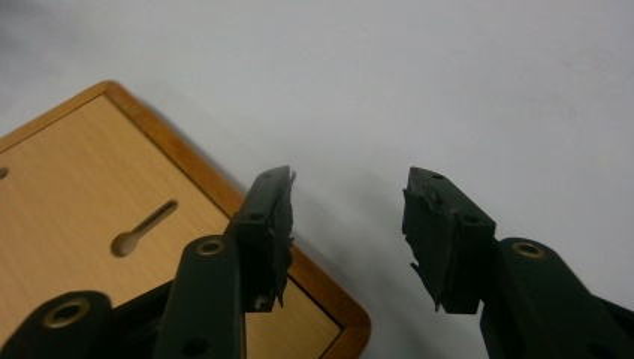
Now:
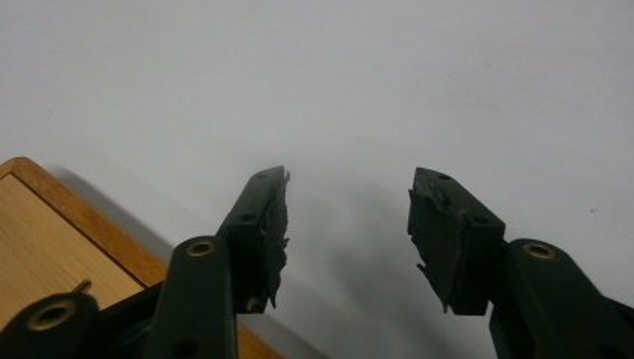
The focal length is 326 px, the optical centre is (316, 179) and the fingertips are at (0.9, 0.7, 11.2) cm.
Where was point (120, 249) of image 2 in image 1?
[204, 177]
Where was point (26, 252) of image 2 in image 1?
[119, 166]
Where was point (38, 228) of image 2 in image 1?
[129, 145]
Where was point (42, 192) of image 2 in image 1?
[133, 115]
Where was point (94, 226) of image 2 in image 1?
[180, 153]
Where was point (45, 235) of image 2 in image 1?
[136, 154]
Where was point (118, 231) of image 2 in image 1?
[203, 161]
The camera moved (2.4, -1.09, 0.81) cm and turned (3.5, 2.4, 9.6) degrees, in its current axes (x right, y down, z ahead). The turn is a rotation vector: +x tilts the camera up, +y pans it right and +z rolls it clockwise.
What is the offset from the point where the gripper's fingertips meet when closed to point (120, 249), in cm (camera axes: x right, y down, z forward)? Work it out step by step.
Match in image 1: (204, 177)
Lens distortion: small
Without the rotation = (204, 177) rotated by (-3.5, -2.4, -9.6) degrees = (191, 217)
Disparity in x = 191 - 120 = 71 px
Pixels from centre = 191 - 316 = -125 px
Depth = (focal length * move right - pixels from centre * move ahead) / disparity = (326 * 2.4 - (-125) * 0.81) / 71 = (782.4 - (-101.25)) / 71 = 883.65 / 71 = 12.4 cm
Right of the camera = (x - centre x) * depth / focal length = (120 - 316) * 12.4 / 326 = -7.5 cm
Down from the camera = (y - centre y) * depth / focal length = (249 - 179) * 12.4 / 326 = 2.7 cm
Offset = (right, down, depth) - fingertips = (-7.5, 2.7, 12.4) - (0.9, 0.7, 11.2) = (-8.4, 2.0, 1.2) cm
Would the fingertips close on that exact spot? no
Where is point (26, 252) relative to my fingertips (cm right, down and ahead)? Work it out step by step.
Match in image 1: (119, 166)
Lens distortion: small
Without the rotation = (119, 166) rotated by (-3.5, -2.4, -9.6) degrees = (102, 221)
Disparity in x = 102 - 26 = 76 px
Pixels from centre = 102 - 316 = -214 px
Depth = (focal length * move right - pixels from centre * move ahead) / disparity = (326 * 2.4 - (-214) * 0.81) / 76 = (782.4 - (-173.34)) / 76 = 955.74 / 76 = 12.6 cm
Right of the camera = (x - centre x) * depth / focal length = (26 - 316) * 12.6 / 326 = -11.2 cm
Down from the camera = (y - centre y) * depth / focal length = (252 - 179) * 12.6 / 326 = 2.8 cm
Offset = (right, down, depth) - fingertips = (-11.2, 2.8, 12.6) - (0.9, 0.7, 11.2) = (-12.1, 2.1, 1.4) cm
Would the fingertips close on that exact spot? no
